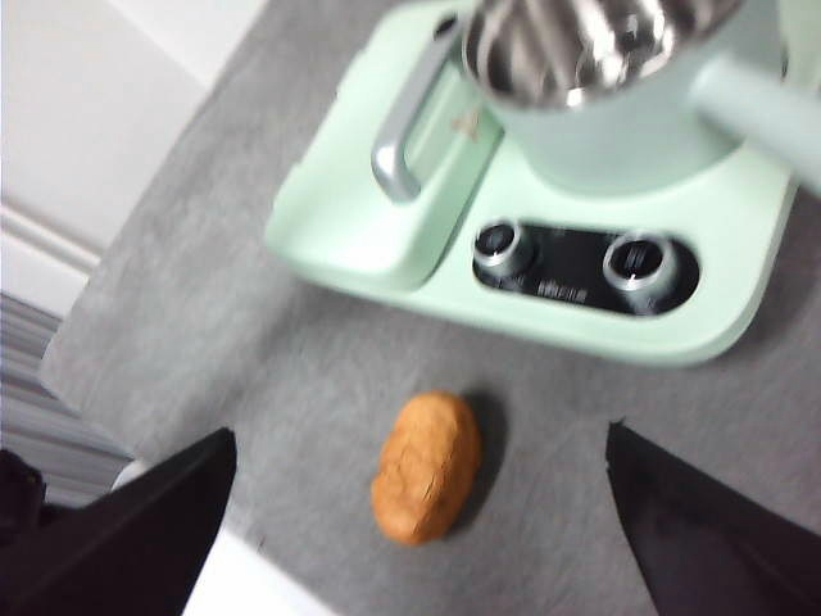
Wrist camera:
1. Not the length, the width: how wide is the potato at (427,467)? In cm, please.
Approx. 6.1 centimetres
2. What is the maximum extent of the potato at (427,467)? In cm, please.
Approx. 9.0 centimetres
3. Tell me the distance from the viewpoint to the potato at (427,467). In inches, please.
Approx. 13.3 inches
